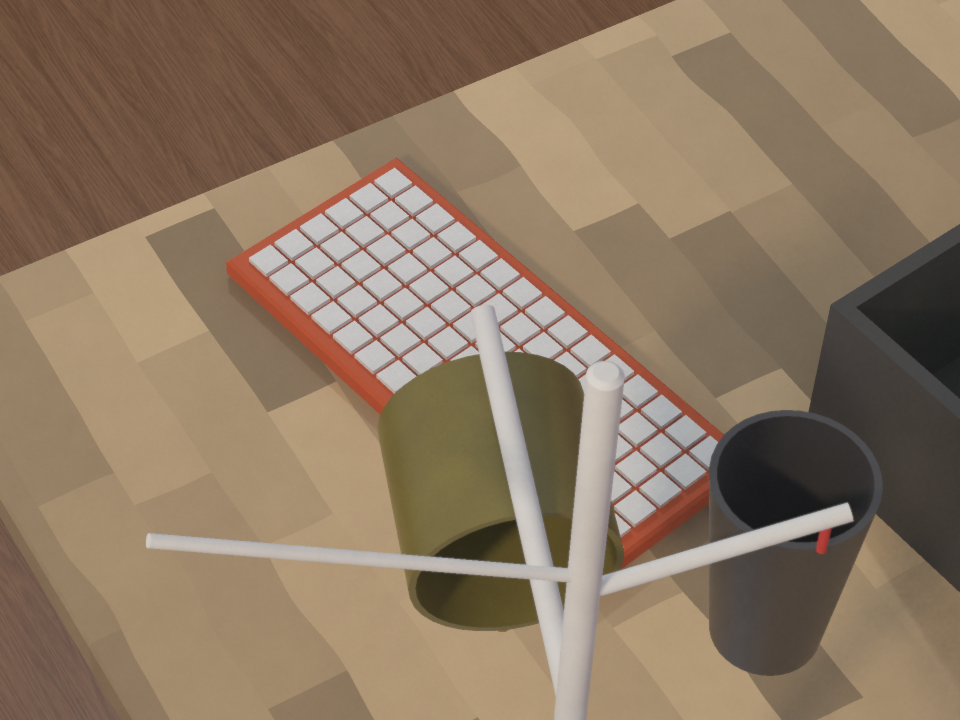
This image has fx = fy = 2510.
Guess how far the cup at column 785, row 578 is from the lens. Use cm. Return JSON.
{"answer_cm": 93.9}

How far away from the viewer does the mug at column 472, row 485 sit? Use cm. Return JSON.
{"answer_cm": 102.6}

please estimate depth for the point at column 512, row 358
Use cm. Return JSON.
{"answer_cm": 106.3}

need distance the mug at column 472, row 485 to the cup at column 785, row 578
Use cm. Return JSON.
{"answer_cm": 14.9}

distance camera the point at column 920, row 306
Use cm. Return JSON.
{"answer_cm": 135.8}

Which would the camera see as farther away: the point at column 71, row 57 or the point at column 934, row 295? Return JSON.
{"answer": "point at column 71, row 57"}

With the point at column 576, row 433 as zero, what's the depth of the point at column 81, row 27? Use cm. Return JSON.
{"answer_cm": 141.6}

In this picture, how far from the camera is the point at column 797, row 440? Use cm. Return JSON.
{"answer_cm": 96.9}

